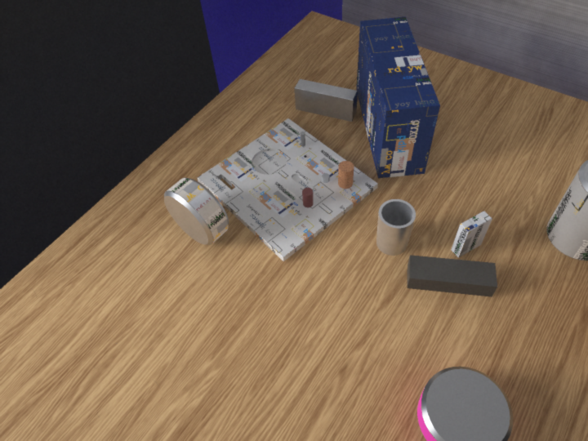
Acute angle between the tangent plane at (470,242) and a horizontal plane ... 90°
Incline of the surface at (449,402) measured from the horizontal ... 0°
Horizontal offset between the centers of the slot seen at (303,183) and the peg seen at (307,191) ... 36 millimeters
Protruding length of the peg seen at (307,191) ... 25 millimeters
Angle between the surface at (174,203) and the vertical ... 0°
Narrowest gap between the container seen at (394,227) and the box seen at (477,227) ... 51 millimeters
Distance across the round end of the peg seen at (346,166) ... 20 millimeters
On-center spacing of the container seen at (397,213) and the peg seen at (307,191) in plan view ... 120 millimeters
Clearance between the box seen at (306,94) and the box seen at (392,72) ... 8 millimeters
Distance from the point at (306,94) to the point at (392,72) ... 158 millimeters
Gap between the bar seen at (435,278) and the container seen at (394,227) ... 17 millimeters
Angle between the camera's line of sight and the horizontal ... 53°
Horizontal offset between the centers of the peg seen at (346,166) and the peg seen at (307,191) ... 61 millimeters
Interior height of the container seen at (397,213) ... 57 millimeters
